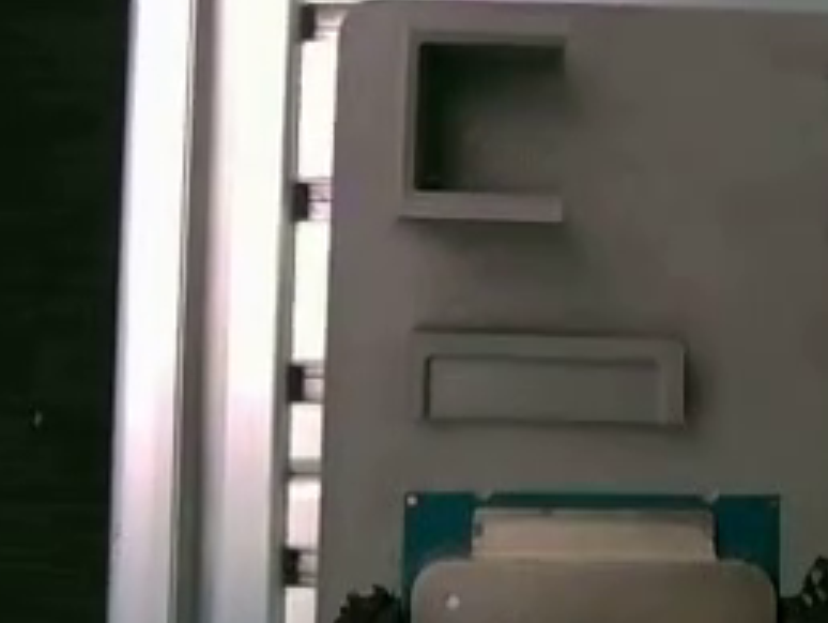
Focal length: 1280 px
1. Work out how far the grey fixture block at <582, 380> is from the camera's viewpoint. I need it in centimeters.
Maybe 26.4 centimeters.
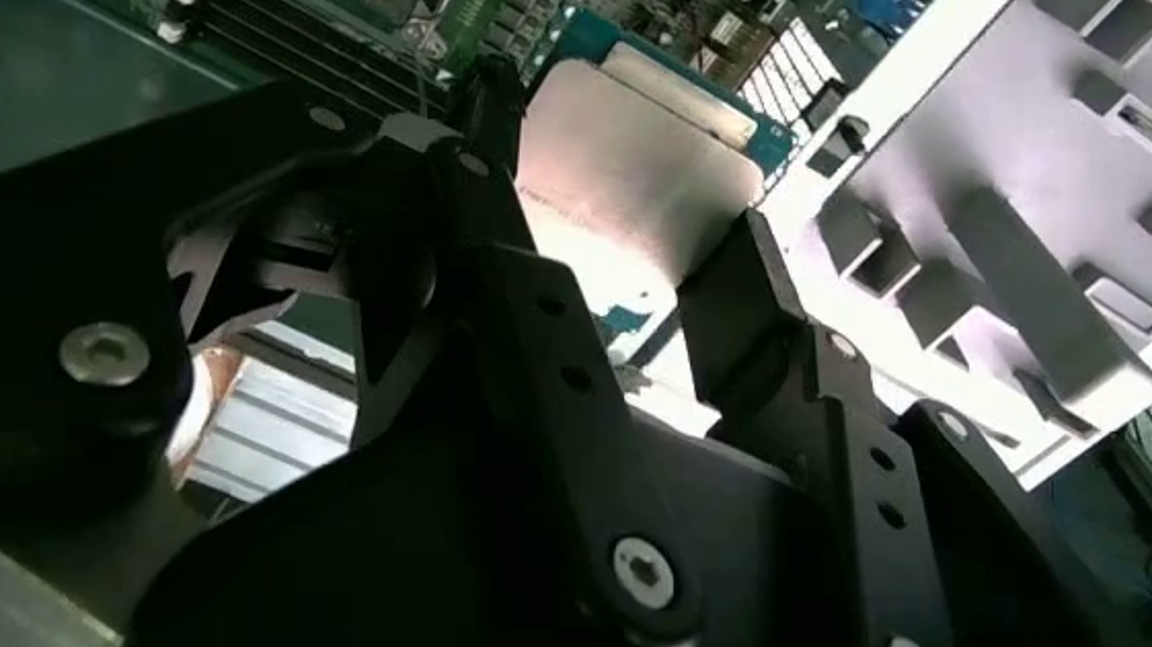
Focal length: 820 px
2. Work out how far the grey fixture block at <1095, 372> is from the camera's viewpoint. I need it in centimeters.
Maybe 30.7 centimeters.
